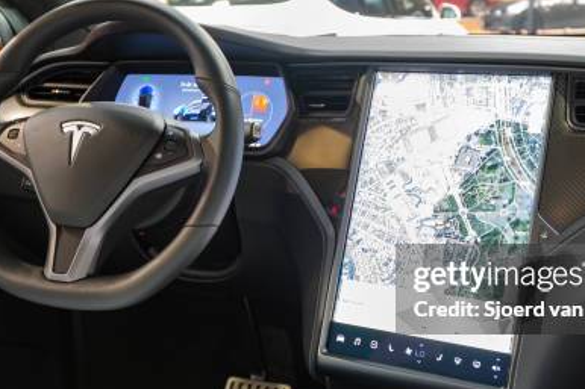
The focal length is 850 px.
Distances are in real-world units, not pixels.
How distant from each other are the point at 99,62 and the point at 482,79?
2.75ft

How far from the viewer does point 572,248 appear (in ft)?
4.83

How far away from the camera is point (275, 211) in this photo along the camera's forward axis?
1.72 metres

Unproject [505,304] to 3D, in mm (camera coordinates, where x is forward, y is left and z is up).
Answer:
(1471, -370, -192)

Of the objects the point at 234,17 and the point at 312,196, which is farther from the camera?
the point at 234,17

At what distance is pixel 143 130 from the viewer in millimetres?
1250

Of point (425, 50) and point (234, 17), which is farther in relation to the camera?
point (234, 17)

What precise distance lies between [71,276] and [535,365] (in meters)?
0.80

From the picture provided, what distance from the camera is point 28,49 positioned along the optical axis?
137 cm

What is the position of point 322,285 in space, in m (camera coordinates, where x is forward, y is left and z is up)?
(1.60, -0.06, -0.17)

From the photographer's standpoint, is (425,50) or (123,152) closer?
(123,152)

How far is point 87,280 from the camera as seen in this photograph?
1.22m

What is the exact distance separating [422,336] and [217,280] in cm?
57

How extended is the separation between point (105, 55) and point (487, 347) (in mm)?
1005

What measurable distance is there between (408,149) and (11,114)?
869 millimetres

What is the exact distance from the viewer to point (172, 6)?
1.34 m

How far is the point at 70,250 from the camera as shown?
48.2 inches

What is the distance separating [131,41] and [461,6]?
396 centimetres

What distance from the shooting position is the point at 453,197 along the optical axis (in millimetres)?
1515

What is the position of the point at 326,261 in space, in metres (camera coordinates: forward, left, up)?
(1.61, -0.06, -0.13)

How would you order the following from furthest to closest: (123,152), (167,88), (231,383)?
1. (231,383)
2. (167,88)
3. (123,152)

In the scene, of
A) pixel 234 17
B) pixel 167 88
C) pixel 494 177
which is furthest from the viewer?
pixel 234 17

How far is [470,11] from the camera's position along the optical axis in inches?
184
